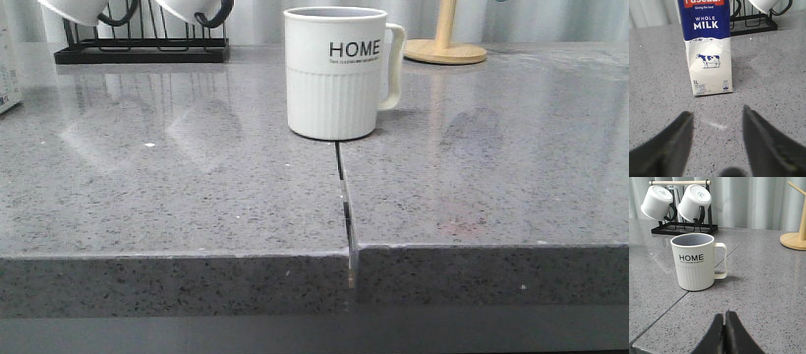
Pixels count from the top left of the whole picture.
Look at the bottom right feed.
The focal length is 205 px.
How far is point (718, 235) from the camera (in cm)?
73.1
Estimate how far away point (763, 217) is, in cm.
77.9
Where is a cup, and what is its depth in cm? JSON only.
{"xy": [694, 262], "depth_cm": 37.3}
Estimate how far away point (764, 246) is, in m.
0.623
